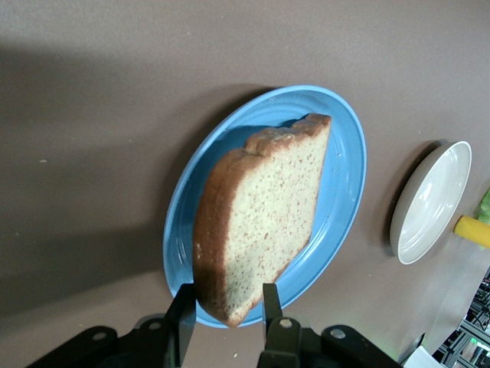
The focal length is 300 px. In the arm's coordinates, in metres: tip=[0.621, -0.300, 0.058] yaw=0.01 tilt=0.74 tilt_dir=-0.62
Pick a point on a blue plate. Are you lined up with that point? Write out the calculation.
Blue plate: pixel (345, 176)
Spot straight below the gripper: (228, 299)
Error right in the image: about 0.164 m
Error up in the image: about 0.006 m
Image right, in the arm's axes = (cos(yaw), sin(yaw)) = (cos(0.01), sin(0.01)) = (1.000, 0.010)
Image up, in the arm's axes = (-sin(yaw), cos(yaw)) = (-0.010, 1.000)
Move = error right * image right + error up * image up = 0.164 * (1.000, 0.010) + 0.006 * (-0.010, 1.000) = (0.164, 0.008) m
New position = tip + move = (0.621, -0.300) + (0.164, 0.008) = (0.785, -0.292) m
Distance to move = sqrt(0.164^2 + 0.008^2) = 0.164 m
Lined up (within 0.02 m)? 0.164 >= 0.02, so no
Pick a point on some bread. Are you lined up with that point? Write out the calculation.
Bread: pixel (260, 215)
Spot straight below the gripper: (228, 299)
Error right in the image: about 0.026 m
Error up in the image: about 0.042 m
Image right, in the arm's axes = (cos(yaw), sin(yaw)) = (cos(0.01), sin(0.01)) = (1.000, 0.010)
Image up, in the arm's axes = (-sin(yaw), cos(yaw)) = (-0.010, 1.000)
Move = error right * image right + error up * image up = 0.026 * (1.000, 0.010) + 0.042 * (-0.010, 1.000) = (0.026, 0.042) m
New position = tip + move = (0.621, -0.300) + (0.026, 0.042) = (0.647, -0.258) m
Distance to move = sqrt(0.026^2 + 0.042^2) = 0.049 m
Lined up (within 0.02 m)? 0.049 >= 0.02, so no
